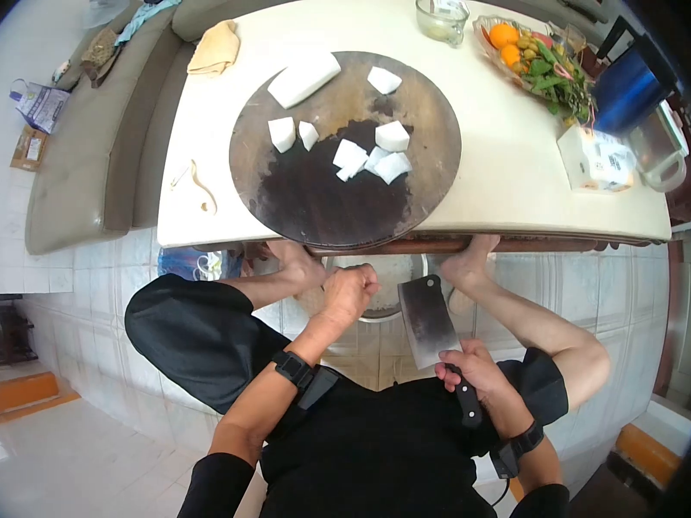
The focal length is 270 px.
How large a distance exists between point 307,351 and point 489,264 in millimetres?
636

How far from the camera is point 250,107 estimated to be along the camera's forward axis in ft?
1.08

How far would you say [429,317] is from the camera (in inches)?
16.77

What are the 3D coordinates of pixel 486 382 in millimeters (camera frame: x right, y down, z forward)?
(194, 162, 294)

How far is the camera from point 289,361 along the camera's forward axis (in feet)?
1.12

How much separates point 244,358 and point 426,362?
0.926 ft

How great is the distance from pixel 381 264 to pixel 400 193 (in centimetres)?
45.7

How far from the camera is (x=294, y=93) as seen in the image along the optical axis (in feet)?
0.95

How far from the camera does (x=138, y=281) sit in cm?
90.6

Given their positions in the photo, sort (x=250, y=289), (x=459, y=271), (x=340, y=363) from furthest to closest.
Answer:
(x=340, y=363) > (x=459, y=271) > (x=250, y=289)

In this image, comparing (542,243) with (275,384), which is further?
(542,243)

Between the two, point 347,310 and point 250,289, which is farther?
point 250,289

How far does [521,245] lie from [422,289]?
1.361 ft

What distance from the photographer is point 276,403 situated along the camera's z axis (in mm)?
308

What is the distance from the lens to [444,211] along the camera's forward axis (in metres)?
0.33

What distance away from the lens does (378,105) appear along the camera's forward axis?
0.31 metres

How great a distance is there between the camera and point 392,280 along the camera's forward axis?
74.3 centimetres

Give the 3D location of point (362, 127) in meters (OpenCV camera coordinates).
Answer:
(0.024, -0.167, 0.308)

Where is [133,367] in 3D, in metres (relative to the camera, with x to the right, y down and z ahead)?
(-0.981, 0.502, 0.867)

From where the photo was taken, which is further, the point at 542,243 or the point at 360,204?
the point at 542,243

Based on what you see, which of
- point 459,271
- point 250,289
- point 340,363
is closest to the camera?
point 250,289

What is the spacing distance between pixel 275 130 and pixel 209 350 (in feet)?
1.04

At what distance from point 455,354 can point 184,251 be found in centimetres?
77.0
